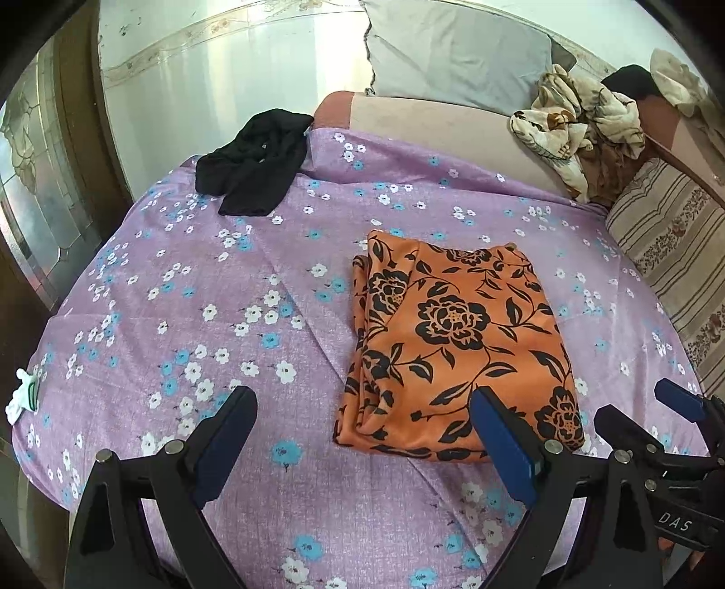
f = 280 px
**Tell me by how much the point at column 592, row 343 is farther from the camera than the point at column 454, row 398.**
8.0 cm

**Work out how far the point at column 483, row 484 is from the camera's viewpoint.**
19.4 cm

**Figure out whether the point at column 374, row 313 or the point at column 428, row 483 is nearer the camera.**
the point at column 428, row 483

